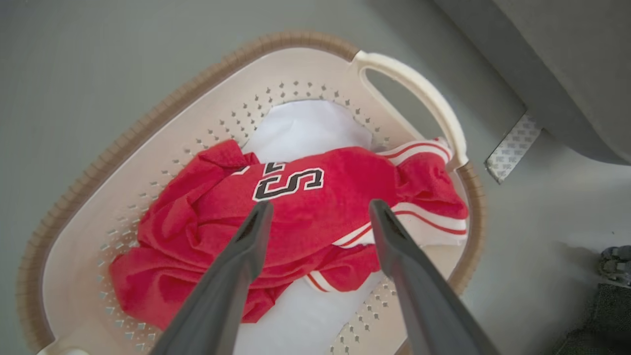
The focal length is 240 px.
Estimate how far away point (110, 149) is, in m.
0.15
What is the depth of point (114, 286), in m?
0.19
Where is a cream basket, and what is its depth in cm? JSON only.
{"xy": [408, 84], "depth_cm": 16.5}
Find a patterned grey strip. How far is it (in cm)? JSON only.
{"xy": [509, 153], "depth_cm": 36.1}
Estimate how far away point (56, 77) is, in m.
0.30
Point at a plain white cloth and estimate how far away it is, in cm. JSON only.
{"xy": [305, 128], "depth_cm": 26.6}
